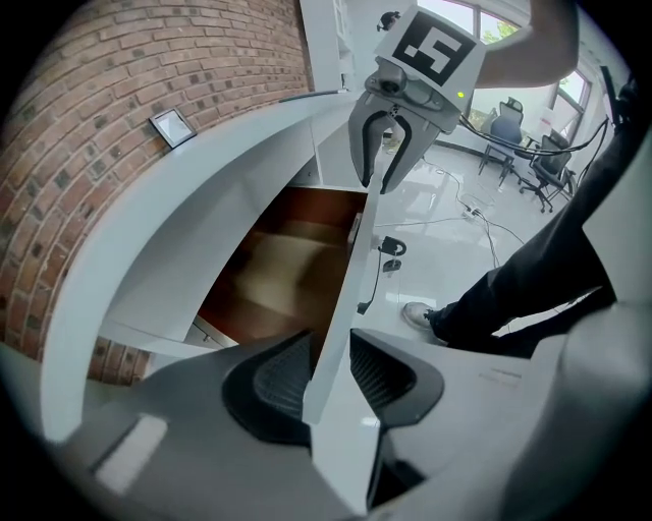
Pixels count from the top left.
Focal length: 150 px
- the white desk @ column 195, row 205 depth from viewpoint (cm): 7.9
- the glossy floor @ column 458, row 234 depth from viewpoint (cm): 85.3
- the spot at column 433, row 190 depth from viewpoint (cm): 112.1
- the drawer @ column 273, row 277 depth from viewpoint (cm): 28.1
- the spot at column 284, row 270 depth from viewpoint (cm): 28.9
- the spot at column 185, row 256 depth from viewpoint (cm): 8.0
